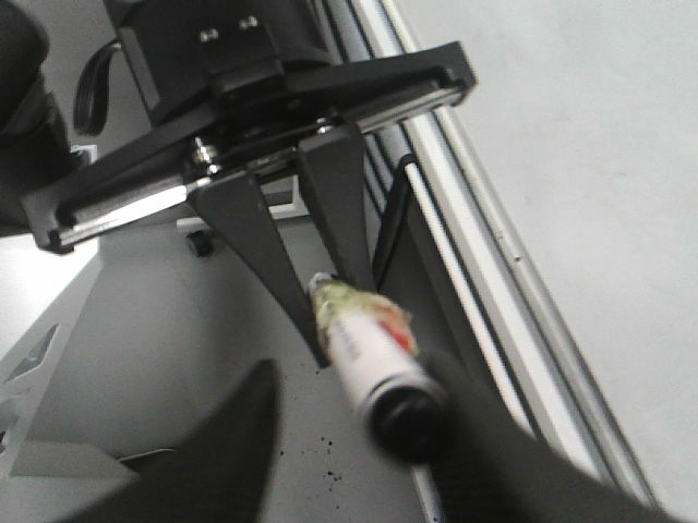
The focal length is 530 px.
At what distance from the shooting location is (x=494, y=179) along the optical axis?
0.362 m

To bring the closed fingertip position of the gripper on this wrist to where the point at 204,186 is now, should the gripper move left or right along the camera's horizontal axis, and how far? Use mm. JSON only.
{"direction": "left", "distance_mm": 49}

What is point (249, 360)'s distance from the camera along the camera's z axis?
1203 millimetres

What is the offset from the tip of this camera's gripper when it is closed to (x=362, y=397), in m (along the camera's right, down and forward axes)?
(0.001, -0.005, -0.019)

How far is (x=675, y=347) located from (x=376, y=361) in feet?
0.612

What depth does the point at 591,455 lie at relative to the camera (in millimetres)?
318

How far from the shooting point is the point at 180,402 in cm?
113.8

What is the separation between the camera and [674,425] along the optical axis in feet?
0.793

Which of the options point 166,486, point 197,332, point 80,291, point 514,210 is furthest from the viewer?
point 197,332

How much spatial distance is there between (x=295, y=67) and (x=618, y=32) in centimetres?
15.6

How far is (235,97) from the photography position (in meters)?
0.168

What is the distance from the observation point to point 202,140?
17.8 centimetres

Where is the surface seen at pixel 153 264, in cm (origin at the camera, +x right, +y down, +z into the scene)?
(-49.1, 3.4, 131.5)

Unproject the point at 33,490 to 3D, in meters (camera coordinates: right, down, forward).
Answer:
(-0.352, 0.265, 0.591)

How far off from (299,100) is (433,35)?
28.6 cm

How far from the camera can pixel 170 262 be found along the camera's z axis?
52.10 inches

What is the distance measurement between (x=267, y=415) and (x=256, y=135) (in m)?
0.109

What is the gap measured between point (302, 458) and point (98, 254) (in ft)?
2.618

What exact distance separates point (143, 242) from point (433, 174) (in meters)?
1.078

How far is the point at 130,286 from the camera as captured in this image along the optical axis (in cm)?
127.8

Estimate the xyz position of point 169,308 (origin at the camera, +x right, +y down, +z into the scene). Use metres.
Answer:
(-0.430, 0.138, 1.255)

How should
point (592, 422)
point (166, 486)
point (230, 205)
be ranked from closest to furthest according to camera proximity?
point (166, 486) < point (230, 205) < point (592, 422)

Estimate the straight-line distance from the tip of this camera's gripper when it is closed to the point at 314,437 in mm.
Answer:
1071

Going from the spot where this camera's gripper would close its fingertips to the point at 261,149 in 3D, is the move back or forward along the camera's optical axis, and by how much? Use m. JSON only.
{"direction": "forward", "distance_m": 0.060}

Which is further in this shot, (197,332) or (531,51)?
(197,332)

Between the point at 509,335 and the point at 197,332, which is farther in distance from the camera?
the point at 197,332
